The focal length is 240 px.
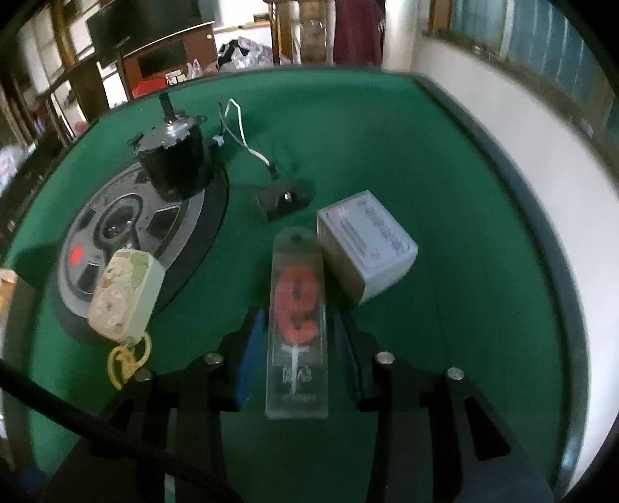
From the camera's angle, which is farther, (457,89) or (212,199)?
(457,89)

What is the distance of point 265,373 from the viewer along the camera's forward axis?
0.392 feet

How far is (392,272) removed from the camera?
12.0cm

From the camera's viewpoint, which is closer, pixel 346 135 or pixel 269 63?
pixel 346 135

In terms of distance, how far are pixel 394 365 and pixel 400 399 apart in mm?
18

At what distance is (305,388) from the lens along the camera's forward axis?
10.8 cm

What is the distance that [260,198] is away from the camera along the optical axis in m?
0.174

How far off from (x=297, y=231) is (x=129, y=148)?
317 mm

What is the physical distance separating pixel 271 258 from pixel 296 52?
1911 mm

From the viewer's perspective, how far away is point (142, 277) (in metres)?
0.131

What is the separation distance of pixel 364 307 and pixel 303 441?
8.5 cm

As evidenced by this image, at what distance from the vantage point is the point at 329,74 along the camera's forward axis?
1.167ft

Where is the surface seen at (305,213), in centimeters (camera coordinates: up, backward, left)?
(3.1, -17.4, -0.6)

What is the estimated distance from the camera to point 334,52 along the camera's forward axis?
706mm

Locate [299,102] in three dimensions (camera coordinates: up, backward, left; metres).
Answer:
(0.210, -0.281, -0.004)

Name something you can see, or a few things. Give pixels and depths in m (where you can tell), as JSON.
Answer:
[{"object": "clear pack", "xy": [297, 325]}, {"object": "worktop", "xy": [445, 163], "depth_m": 0.202}]

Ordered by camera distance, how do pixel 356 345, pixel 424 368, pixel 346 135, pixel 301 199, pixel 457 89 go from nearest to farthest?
pixel 356 345, pixel 424 368, pixel 301 199, pixel 346 135, pixel 457 89

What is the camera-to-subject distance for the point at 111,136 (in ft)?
1.039
